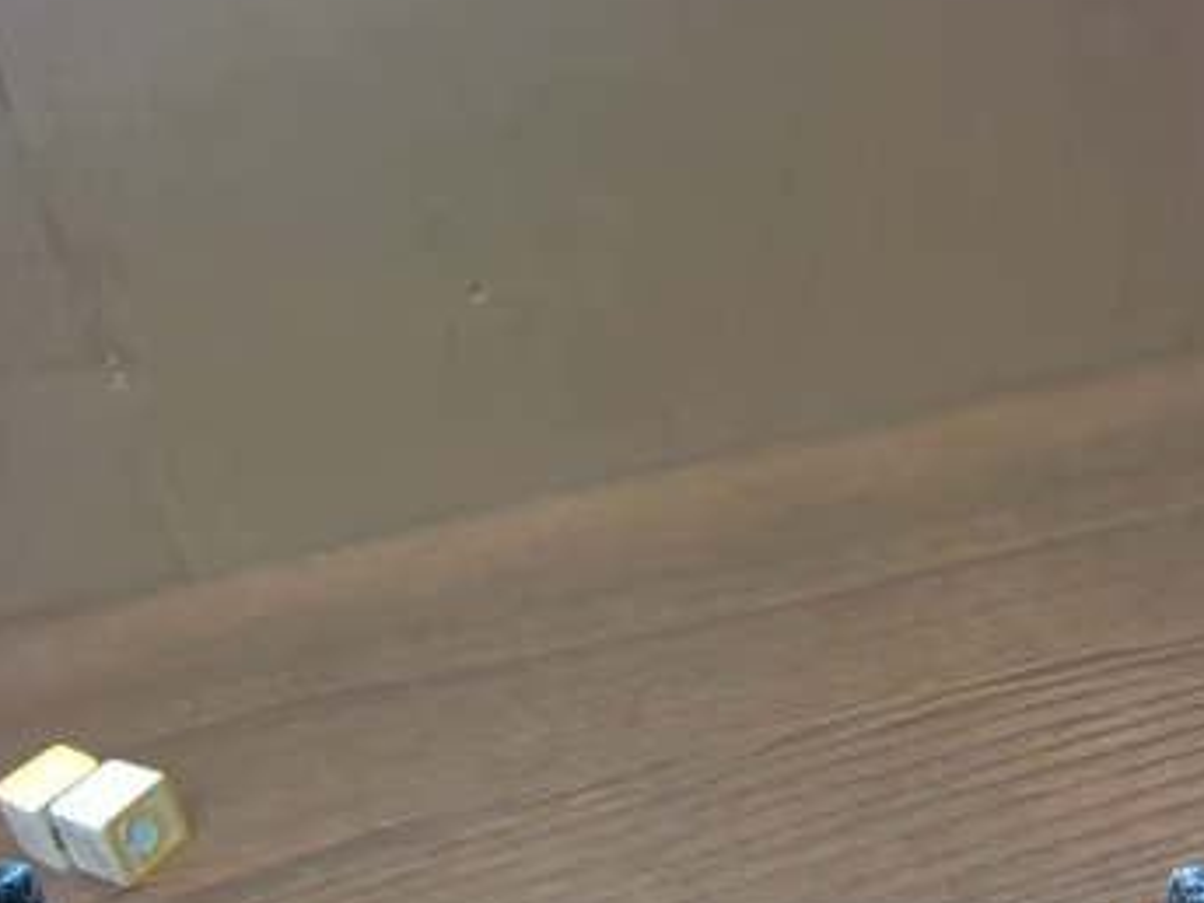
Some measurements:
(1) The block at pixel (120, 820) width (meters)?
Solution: 0.042
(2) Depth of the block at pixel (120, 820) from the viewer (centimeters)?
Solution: 39.6
